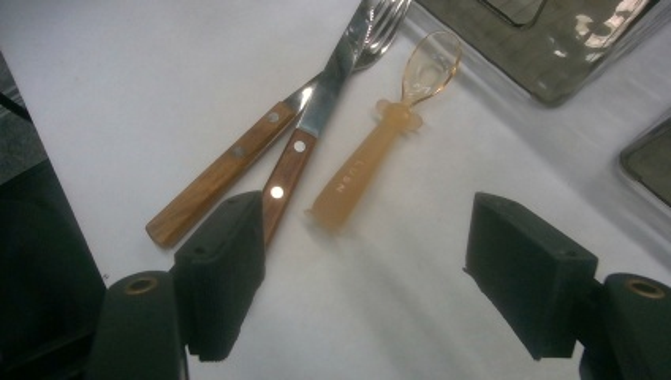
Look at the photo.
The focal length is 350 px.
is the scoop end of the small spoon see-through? Yes, the scoop end is transparent.
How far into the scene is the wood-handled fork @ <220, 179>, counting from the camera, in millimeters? 178
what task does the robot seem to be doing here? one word sorting
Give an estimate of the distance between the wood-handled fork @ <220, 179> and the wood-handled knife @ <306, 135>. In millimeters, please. 50
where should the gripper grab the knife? by its wooden handle
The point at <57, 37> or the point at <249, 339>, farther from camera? point at <57, 37>
